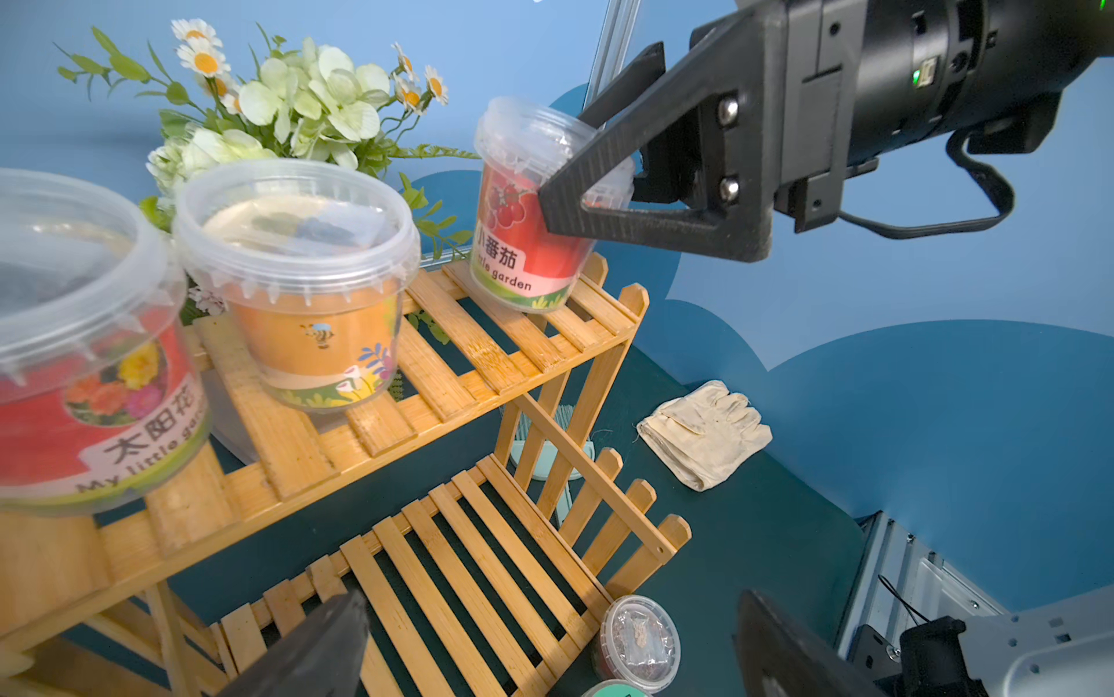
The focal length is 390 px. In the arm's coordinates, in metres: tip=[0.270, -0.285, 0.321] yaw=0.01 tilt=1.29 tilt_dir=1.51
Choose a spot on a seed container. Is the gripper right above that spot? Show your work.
Seed container: pixel (530, 230)
Spot straight below the gripper: below the image
Gap right in the image: about -0.016 m
Gap up in the image: about 0.115 m
Image right, in the arm's axes = (cos(yaw), sin(yaw)) = (cos(0.01), sin(0.01)) = (1.000, 0.010)
Image up, in the arm's axes = (-sin(yaw), cos(yaw)) = (-0.010, 1.000)
Move = gap right * image right + gap up * image up = -0.016 * (1.000, 0.010) + 0.115 * (-0.010, 1.000) = (-0.017, 0.115) m
Target = tip + move = (0.270, -0.285) + (-0.017, 0.115) = (0.253, -0.170) m
Length of the move = sqrt((-0.017)^2 + 0.115^2) = 0.116 m
Lined up (within 0.02 m)? 0.116 >= 0.02, so no
